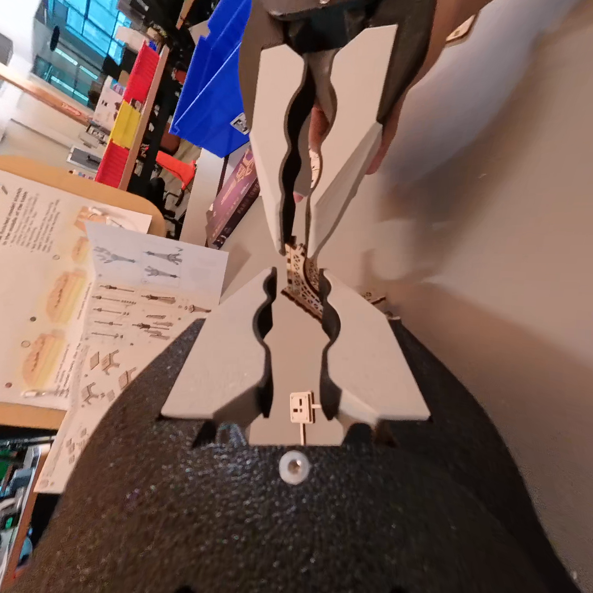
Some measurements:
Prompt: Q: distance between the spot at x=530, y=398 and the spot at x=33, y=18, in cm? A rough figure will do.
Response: roughly 744 centimeters

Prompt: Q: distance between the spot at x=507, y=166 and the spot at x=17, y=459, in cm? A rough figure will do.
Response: roughly 289 centimeters

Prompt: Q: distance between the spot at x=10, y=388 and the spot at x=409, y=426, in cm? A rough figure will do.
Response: roughly 48 centimeters

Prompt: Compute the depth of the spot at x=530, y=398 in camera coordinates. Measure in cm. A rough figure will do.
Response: Its depth is about 13 centimeters.

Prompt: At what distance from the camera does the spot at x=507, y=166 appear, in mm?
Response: Around 159 millimeters.

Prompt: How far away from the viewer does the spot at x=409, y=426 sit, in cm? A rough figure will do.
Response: The spot at x=409, y=426 sits about 6 centimeters away.

